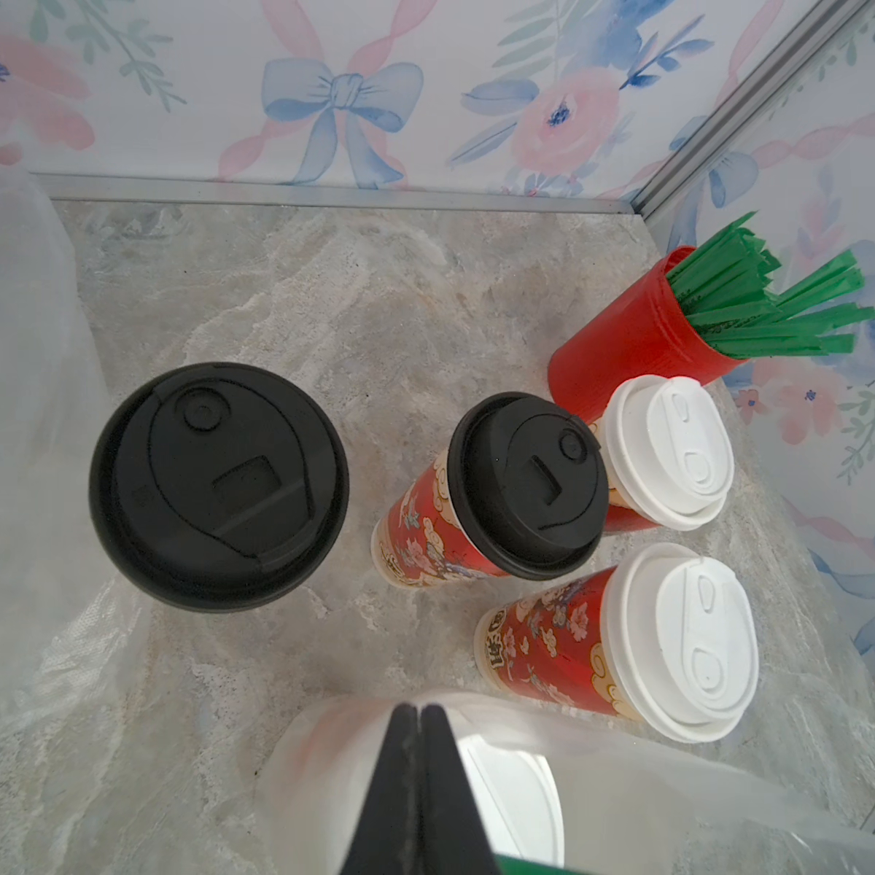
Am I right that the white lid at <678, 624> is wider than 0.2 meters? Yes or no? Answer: no
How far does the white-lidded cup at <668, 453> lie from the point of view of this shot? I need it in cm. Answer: Somewhere near 27.0 centimeters.
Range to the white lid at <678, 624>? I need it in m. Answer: It's 0.229 meters away.
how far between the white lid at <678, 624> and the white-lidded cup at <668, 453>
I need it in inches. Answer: I'd say 3.4 inches.
